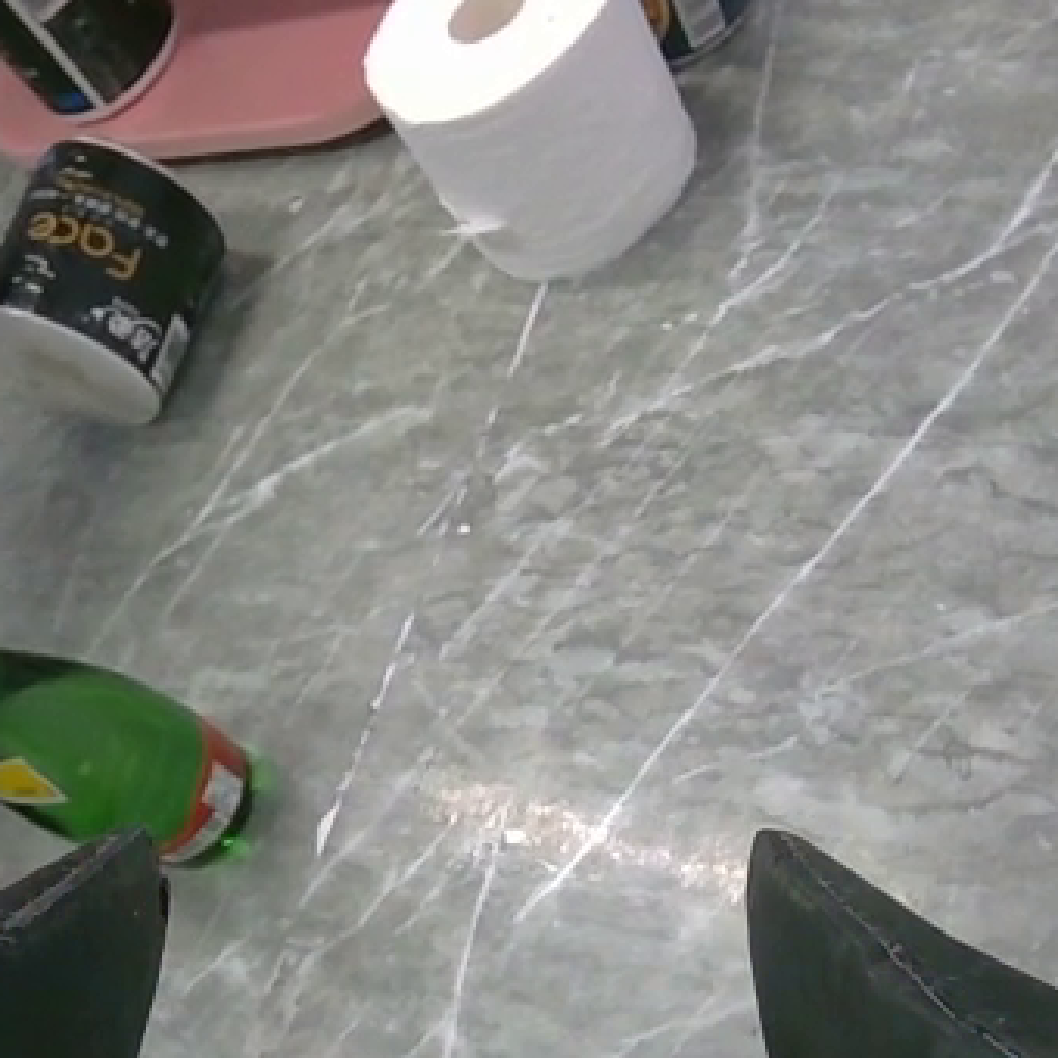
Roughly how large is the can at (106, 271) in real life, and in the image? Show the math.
True span: about 12.6 cm
Edge pixels: (49, 394), (156, 166)
Apparent span = sqrt((156 - 49)^2 + (394 - 166)^2) = 252 px
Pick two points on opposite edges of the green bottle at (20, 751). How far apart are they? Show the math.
True span: about 5.5 cm
Edge pixels: (6, 805), (45, 658)
Apparent span = sqrt((45 - 6)^2 + (805 - 658)^2) = 152 px
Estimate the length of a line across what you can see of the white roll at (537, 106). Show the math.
True span: about 11.0 cm
Edge pixels: (415, 157), (662, 55)
Apparent span = sqrt((662 - 415)^2 + (157 - 55)^2) = 267 px
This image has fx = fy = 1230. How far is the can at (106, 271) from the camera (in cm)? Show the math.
Depth = focal length * true span / apparent span = 1230 * 12.6 / 252 = 61.5 cm
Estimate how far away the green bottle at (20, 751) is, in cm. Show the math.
Depth = focal length * true span / apparent span = 1230 * 5.5 / 152 = 44.5 cm
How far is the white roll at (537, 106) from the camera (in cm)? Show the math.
Depth = focal length * true span / apparent span = 1230 * 11.0 / 267 = 50.7 cm
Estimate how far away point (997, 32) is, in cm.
49.7
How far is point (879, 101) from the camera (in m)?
0.511
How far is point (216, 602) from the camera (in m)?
0.581
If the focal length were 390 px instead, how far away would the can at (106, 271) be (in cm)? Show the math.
Depth = focal length * true span / apparent span = 390 * 12.6 / 252 = 19.5 cm
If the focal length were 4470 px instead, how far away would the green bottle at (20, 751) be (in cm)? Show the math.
Depth = focal length * true span / apparent span = 4470 * 5.5 / 152 = 161.7 cm
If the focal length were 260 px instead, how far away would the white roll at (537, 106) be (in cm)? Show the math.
Depth = focal length * true span / apparent span = 260 * 11.0 / 267 = 10.7 cm
